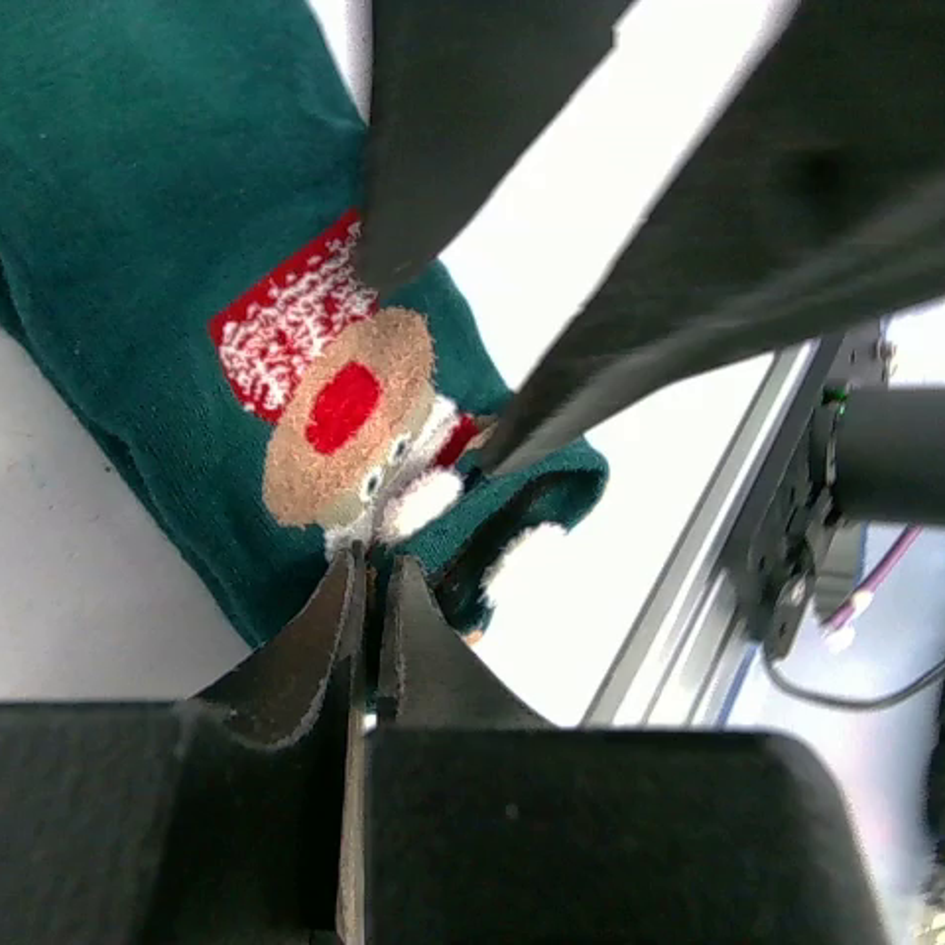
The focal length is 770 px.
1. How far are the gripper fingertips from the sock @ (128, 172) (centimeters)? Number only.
8.2
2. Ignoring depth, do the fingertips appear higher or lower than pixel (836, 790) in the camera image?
higher
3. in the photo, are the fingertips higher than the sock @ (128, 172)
no
